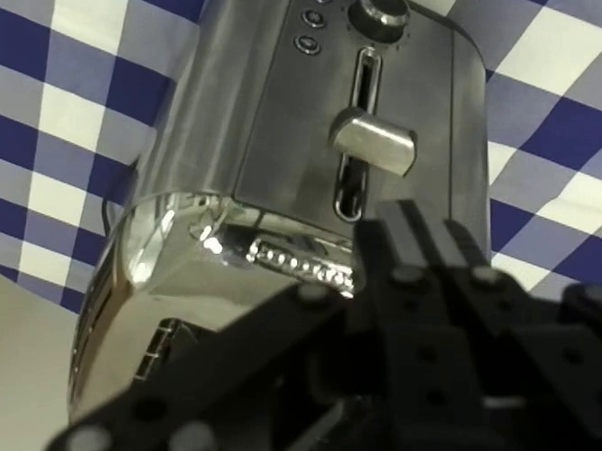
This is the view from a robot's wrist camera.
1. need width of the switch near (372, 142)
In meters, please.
About 0.016 meters.
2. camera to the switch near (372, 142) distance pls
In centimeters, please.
About 24.0 centimeters.
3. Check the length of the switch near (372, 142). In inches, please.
About 1.2 inches.
